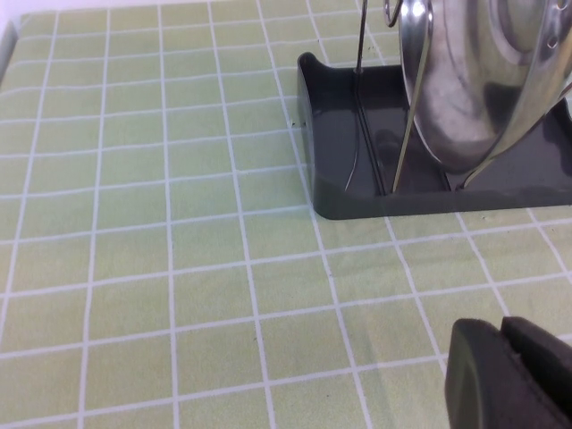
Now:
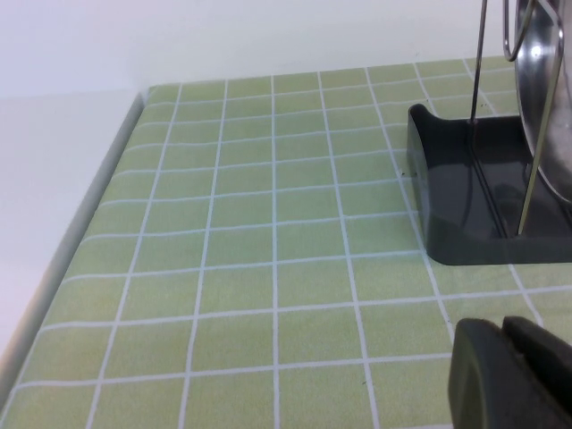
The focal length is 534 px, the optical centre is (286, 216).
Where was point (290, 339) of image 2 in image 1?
[186, 301]
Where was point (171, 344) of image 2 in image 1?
[66, 314]
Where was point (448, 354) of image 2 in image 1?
[329, 306]
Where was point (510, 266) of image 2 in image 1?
[386, 219]
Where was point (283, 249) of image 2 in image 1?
[177, 208]
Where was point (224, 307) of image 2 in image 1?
[119, 273]
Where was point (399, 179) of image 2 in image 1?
[289, 129]
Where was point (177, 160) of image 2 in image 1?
[58, 107]
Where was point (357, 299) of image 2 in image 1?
[248, 258]
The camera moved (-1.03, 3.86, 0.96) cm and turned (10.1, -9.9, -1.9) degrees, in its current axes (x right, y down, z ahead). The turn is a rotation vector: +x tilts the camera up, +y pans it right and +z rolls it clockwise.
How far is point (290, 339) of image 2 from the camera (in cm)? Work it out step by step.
Match in image 1: (186, 301)
Lens distortion: small
Without the rotation = (186, 301) rotated by (-10.1, 9.9, 1.9) degrees = (273, 397)
Shift in y = 397 - 339 = 58 px
Pixels from centre = 397 - 216 = 181 px
Depth = (focal length × move down - pixels from centre × move ahead) / shift = (534 × 3.86 - 181 × 0.96) / 58 = (2061.24 - 173.76) / 58 = 1887.48 / 58 = 32.5 cm
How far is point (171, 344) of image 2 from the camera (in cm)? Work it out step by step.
Match in image 1: (66, 314)
Lens distortion: small
Without the rotation = (66, 314) rotated by (-10.1, 9.9, 1.9) degrees = (156, 401)
Shift in y = 401 - 344 = 57 px
Pixels from centre = 401 - 216 = 185 px
Depth = (focal length × move down - pixels from centre × move ahead) / shift = (534 × 3.86 - 185 × 0.96) / 57 = (2061.24 - 177.6) / 57 = 1883.64 / 57 = 33.0 cm
